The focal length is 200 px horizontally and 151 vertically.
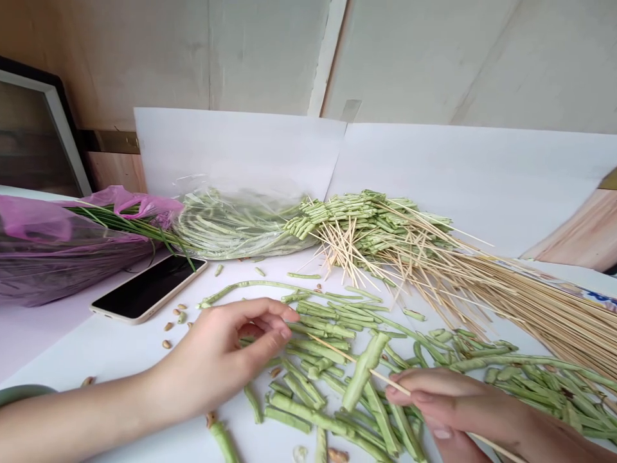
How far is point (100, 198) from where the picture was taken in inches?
11.54

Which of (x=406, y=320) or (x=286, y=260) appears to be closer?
(x=406, y=320)

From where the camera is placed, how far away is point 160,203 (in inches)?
12.35

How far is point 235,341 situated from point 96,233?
9.45 inches

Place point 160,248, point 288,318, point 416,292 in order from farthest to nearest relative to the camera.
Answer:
1. point 416,292
2. point 160,248
3. point 288,318

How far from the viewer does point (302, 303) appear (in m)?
0.29

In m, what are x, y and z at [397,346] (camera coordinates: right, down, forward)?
(0.097, 0.176, 0.268)

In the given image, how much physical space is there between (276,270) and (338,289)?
0.11 m

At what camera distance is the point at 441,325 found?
329 mm

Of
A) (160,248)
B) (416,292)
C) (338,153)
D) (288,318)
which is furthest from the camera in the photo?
(338,153)

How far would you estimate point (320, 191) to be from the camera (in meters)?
0.52

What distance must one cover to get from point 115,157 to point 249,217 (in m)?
0.48

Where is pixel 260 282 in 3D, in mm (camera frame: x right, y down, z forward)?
(-79, 111, 318)

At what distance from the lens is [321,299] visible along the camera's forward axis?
31.2cm

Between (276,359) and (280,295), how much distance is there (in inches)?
4.24

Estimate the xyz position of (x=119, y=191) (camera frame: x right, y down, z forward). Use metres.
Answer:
(-0.371, -0.106, 0.315)

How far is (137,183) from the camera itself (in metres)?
0.49

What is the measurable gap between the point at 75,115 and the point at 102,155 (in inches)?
5.18

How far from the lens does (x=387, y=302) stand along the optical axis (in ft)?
1.13

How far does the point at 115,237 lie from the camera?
21.9 cm

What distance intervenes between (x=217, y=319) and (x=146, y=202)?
30.7cm

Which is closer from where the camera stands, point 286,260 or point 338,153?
point 286,260
